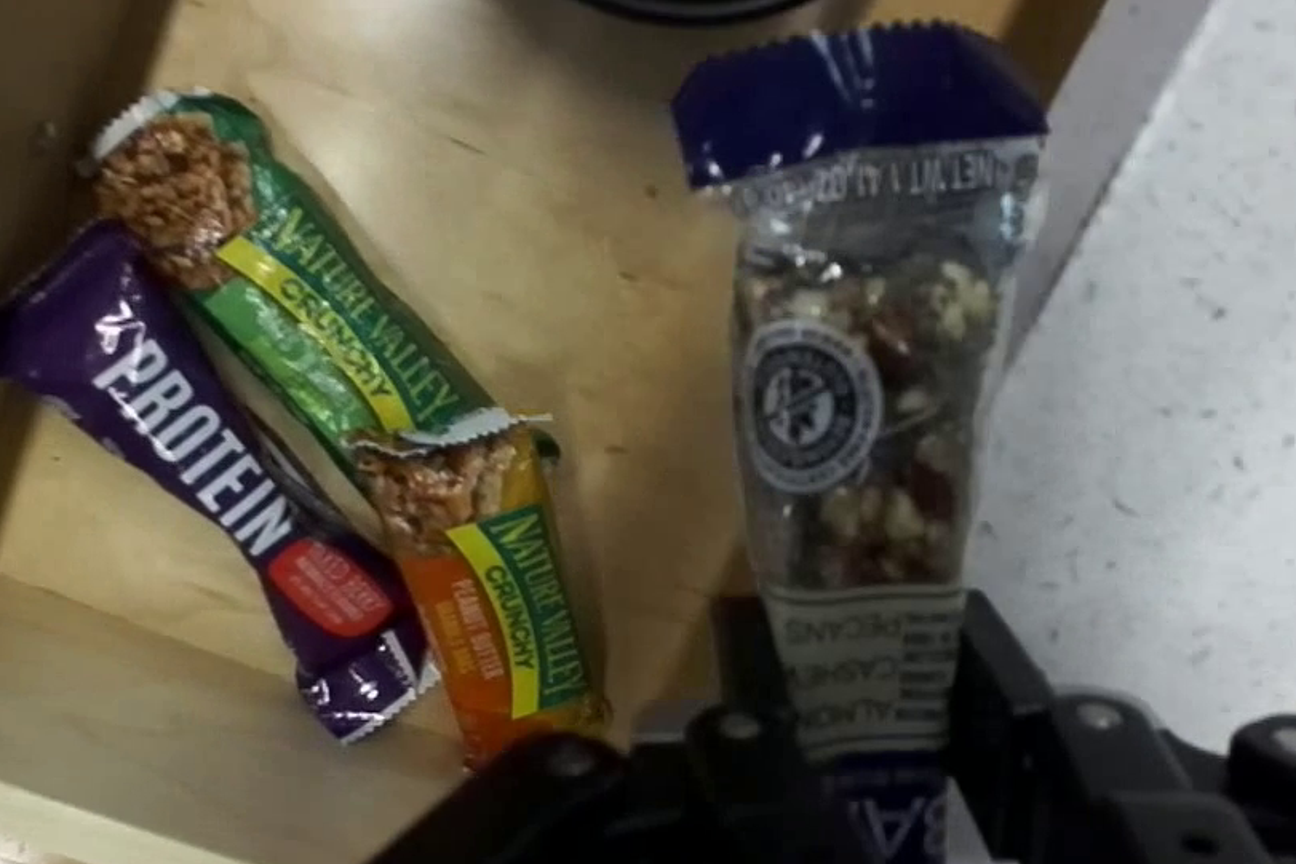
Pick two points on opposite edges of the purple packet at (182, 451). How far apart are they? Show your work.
True span ≈ 14.4 cm
Edges: (32, 281), (406, 705)
Apparent span = √((406 − 32)² + (705 − 281)²) = 565 px
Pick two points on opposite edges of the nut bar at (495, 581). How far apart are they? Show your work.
True span ≈ 3.7 cm
Edges: (418, 601), (560, 565)
Apparent span = √((560 − 418)² + (601 − 565)²) = 146 px
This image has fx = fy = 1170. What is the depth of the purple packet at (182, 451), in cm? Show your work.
Depth = focal length × true span / apparent span = 1170 × 14.4 / 565 = 29.8 cm
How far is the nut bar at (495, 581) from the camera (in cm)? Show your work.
Depth = focal length × true span / apparent span = 1170 × 3.7 / 146 = 29.7 cm
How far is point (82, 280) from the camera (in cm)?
27.3
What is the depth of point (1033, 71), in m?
0.308
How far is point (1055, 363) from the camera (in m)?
0.176
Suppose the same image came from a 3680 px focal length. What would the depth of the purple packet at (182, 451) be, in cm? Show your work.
Depth = focal length × true span / apparent span = 3680 × 14.4 / 565 = 93.8 cm
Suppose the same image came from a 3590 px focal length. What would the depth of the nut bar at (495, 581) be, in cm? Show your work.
Depth = focal length × true span / apparent span = 3590 × 3.7 / 146 = 91.0 cm
